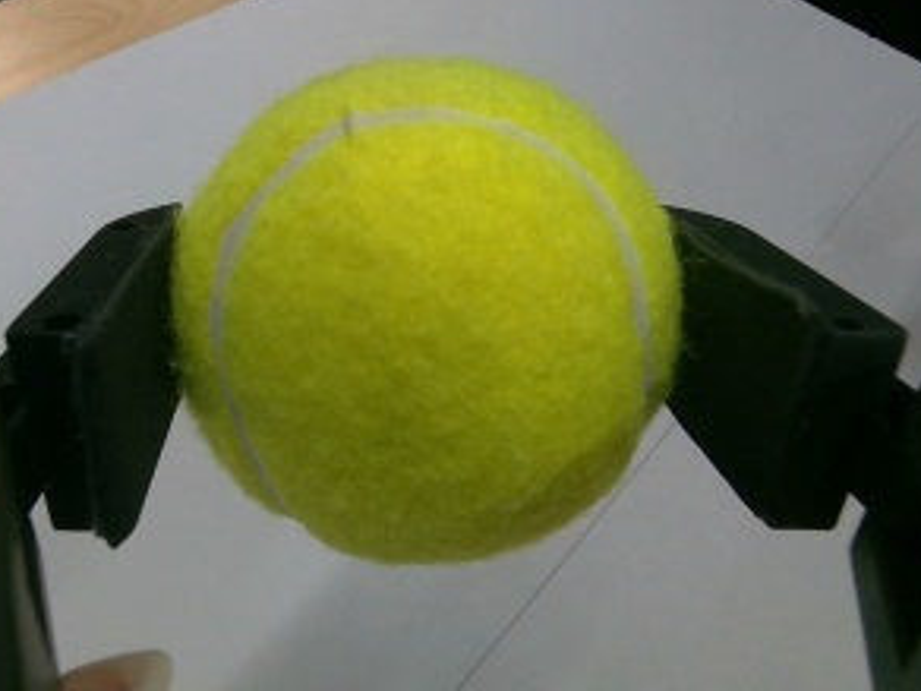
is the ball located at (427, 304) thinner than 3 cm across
no

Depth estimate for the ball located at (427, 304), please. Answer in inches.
around 3.1 in

